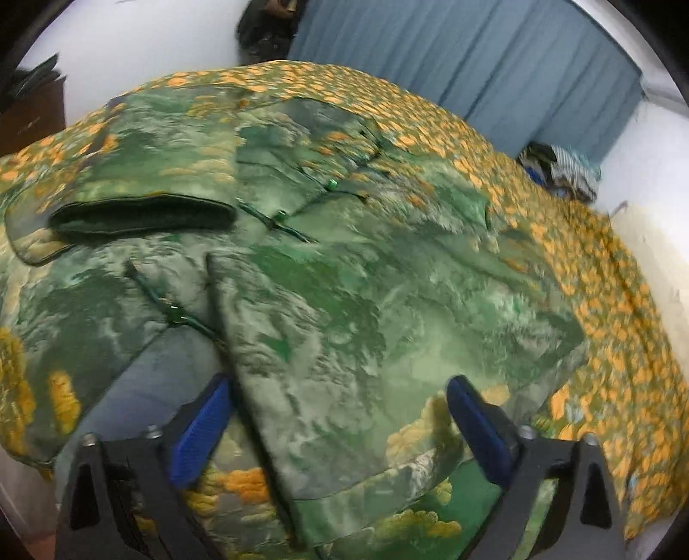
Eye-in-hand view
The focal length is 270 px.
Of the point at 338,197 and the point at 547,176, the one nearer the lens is the point at 338,197.
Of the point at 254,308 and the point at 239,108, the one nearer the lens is the point at 254,308.
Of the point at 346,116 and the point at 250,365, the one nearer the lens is the point at 250,365.
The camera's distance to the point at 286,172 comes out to 8.3 inches.
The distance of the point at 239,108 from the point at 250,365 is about 13.9 inches.
